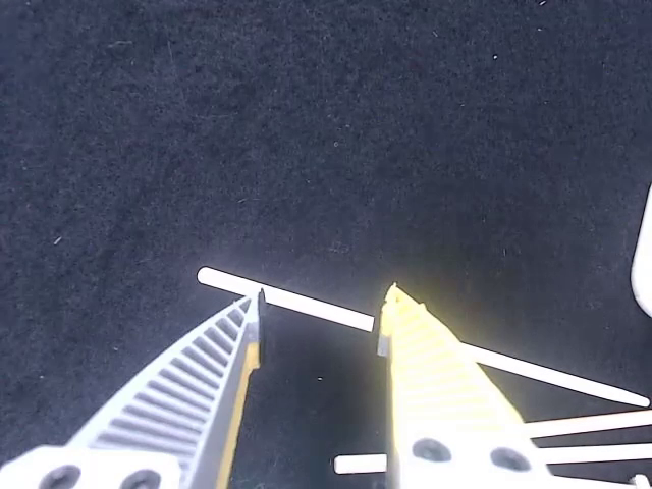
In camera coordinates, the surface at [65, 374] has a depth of 0.151 m.
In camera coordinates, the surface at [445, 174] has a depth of 0.189 m.
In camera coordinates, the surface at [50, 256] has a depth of 0.154 m.
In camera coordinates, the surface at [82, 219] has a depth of 0.157 m.
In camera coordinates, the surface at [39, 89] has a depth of 0.159 m.
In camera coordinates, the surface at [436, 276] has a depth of 0.182 m.
